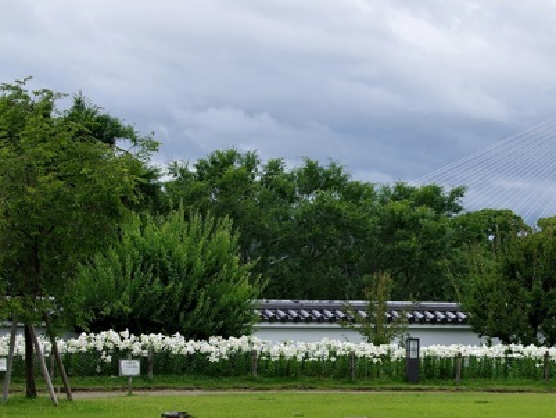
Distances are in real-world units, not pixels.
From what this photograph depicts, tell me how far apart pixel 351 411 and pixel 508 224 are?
1612 centimetres

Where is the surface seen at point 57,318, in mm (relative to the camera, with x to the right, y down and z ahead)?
(-3923, 1962, 24739)

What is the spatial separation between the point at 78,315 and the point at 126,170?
114 inches

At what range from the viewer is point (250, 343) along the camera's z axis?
3190cm

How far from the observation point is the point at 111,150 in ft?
78.6

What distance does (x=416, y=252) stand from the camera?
49.8 metres

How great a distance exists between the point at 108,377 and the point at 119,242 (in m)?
6.60

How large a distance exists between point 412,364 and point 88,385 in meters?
7.51

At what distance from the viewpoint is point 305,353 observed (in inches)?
1265

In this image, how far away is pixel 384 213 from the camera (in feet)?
166

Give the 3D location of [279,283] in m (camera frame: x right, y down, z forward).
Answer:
(0.06, 2.76, 50.69)

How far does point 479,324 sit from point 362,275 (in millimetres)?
14218

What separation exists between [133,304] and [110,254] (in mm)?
1538

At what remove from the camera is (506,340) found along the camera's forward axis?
35.9m

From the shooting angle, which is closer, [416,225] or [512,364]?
[512,364]

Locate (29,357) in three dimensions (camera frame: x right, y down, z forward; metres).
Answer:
(-4.47, 2.69, 25.04)

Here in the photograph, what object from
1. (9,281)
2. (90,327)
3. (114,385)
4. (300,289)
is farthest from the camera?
(300,289)

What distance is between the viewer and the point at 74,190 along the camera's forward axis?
23.1m

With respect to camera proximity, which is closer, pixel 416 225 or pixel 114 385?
pixel 114 385

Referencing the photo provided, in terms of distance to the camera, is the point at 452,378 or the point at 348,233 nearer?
the point at 452,378

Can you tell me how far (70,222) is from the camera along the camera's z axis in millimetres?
23357

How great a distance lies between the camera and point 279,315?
39.5 meters

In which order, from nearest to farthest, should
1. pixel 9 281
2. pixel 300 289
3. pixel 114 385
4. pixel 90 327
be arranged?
pixel 9 281
pixel 114 385
pixel 90 327
pixel 300 289
